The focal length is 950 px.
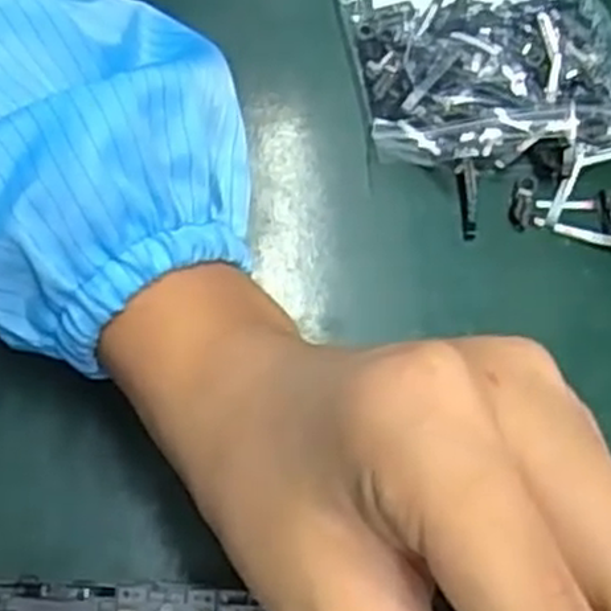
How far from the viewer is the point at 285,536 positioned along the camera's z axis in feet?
0.63

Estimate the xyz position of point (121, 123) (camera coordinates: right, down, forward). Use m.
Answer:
(-0.046, -0.046, 0.232)

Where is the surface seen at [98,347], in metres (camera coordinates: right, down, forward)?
(-0.053, 0.011, 0.241)

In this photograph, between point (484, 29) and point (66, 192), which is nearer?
point (66, 192)

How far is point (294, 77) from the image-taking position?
44.6cm

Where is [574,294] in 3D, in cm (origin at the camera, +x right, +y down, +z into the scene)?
(8.7, -0.4, 32.4)

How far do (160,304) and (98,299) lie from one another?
0.02 metres

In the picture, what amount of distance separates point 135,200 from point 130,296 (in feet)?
0.08

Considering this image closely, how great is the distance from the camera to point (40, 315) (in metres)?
0.24

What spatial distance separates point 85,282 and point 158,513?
0.09 metres

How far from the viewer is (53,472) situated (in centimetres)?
28.7

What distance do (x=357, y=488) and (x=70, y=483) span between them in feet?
0.46

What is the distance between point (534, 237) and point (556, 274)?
1.4 centimetres

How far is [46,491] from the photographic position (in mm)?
285

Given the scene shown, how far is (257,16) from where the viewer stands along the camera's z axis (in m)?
0.42

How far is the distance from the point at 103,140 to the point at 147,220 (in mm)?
23

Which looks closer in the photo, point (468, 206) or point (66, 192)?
point (66, 192)

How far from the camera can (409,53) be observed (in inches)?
12.94

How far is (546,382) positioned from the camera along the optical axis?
0.603 feet

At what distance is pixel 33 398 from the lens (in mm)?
293
